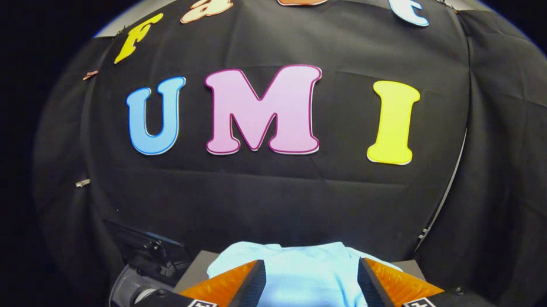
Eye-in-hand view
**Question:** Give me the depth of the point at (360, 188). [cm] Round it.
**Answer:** 51 cm

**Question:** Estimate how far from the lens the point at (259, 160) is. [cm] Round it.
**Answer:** 56 cm

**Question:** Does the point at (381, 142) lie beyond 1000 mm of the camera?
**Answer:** No

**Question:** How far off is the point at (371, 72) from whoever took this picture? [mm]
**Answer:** 456 mm

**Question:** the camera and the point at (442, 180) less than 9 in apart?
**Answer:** No

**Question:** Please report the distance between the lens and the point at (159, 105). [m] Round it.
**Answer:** 0.61 m

